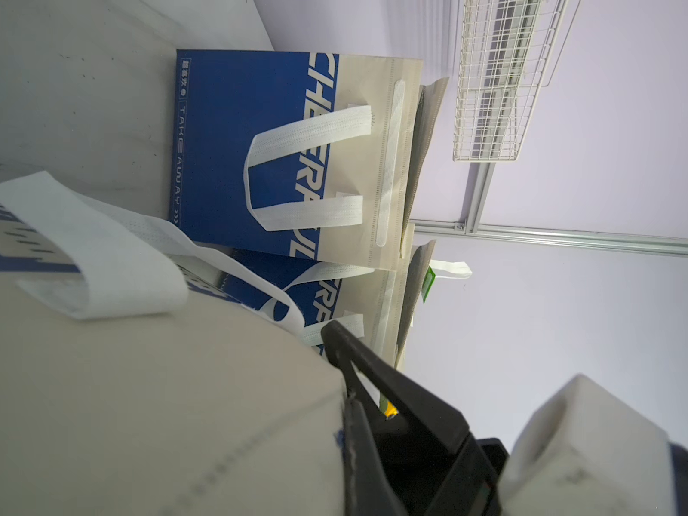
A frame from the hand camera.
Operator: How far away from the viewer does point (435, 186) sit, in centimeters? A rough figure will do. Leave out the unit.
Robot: 74
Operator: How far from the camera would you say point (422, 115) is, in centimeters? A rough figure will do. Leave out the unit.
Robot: 33
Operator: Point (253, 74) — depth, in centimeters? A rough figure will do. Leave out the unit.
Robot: 30
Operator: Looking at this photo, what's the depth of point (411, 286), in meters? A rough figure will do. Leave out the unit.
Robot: 0.36
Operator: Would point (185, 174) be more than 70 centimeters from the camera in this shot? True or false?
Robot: False.
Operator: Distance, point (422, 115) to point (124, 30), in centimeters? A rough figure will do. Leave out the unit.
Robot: 31
